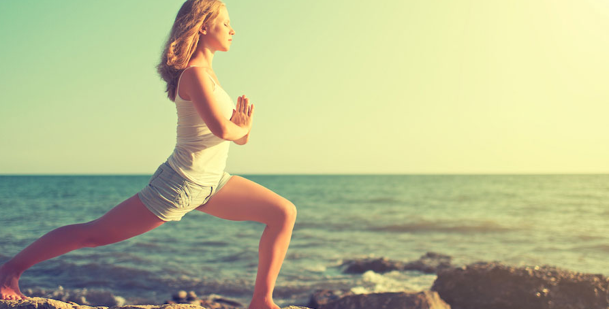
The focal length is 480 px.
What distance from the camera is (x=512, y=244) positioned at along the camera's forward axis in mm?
13892

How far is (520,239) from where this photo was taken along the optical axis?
14.8m

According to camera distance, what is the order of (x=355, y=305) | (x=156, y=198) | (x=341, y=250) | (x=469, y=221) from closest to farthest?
(x=156, y=198), (x=355, y=305), (x=341, y=250), (x=469, y=221)

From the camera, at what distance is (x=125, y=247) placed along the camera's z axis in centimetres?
1196

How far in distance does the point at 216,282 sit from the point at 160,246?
13.5 ft

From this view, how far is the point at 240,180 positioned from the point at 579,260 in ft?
35.8

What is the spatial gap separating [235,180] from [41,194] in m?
42.8

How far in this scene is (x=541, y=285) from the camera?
553cm

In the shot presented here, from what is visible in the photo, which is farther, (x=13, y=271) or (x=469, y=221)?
(x=469, y=221)

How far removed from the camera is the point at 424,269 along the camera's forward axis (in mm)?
10133

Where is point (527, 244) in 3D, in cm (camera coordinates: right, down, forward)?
(638, 256, 1381)

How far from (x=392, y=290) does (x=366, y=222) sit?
10.8 m

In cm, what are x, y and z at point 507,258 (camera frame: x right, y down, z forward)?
(488, 250, 1163)

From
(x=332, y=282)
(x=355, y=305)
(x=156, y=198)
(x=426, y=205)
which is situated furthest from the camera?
(x=426, y=205)

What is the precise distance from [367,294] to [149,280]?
230 inches

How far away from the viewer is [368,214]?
22.7m

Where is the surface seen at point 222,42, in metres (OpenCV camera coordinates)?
(-0.50, -0.68, 2.93)

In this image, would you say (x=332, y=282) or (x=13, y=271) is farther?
(x=332, y=282)

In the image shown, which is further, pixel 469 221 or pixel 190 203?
pixel 469 221

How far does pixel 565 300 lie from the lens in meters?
5.41

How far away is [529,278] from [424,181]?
2671 inches

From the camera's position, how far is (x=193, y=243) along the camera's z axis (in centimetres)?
1314

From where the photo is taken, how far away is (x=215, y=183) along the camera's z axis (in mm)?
2904
